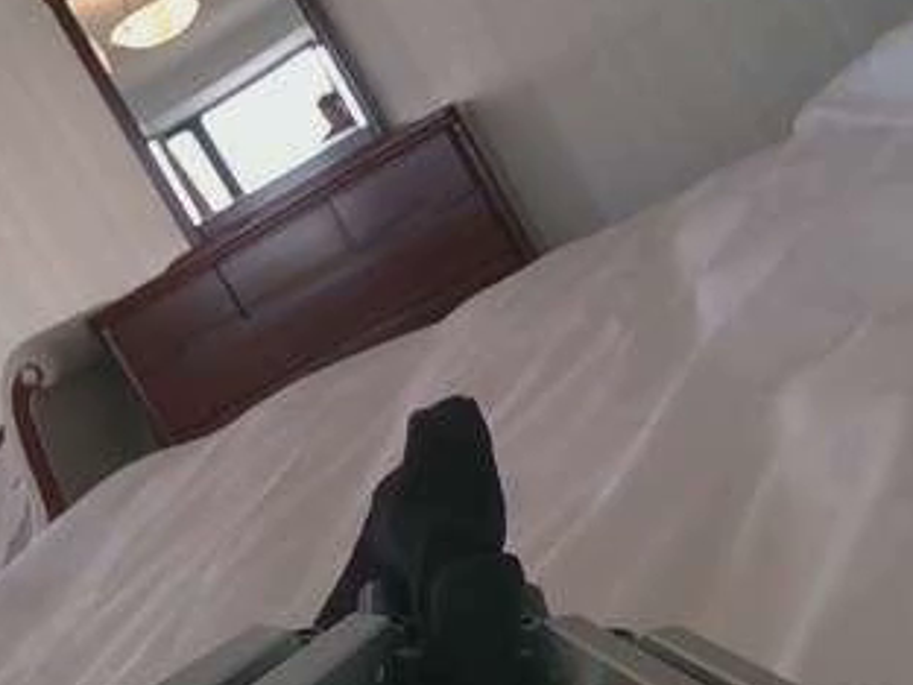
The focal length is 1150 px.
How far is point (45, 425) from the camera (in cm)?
298.8
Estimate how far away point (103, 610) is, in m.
0.892
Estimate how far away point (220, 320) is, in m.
3.104
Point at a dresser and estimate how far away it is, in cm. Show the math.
Location: (367, 256)
Edge pixels: (136, 390), (494, 178)
Span in the image = sqrt((494 - 136)^2 + (390 - 178)^2) = 416 px
Physical span ≈ 113.7 cm
Distance from the camera = focal length * physical span / span in the image = 1150 * 113.7 / 416 = 314.3 cm
